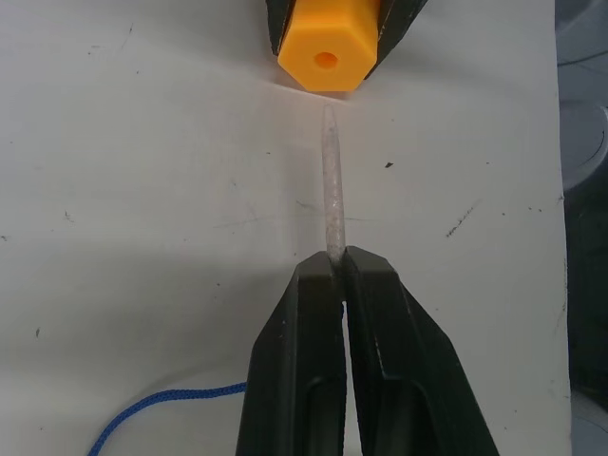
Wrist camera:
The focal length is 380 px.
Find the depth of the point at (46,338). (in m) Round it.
0.10 meters.
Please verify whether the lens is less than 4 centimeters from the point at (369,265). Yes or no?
No
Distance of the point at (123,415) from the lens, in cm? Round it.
10 centimeters or so.
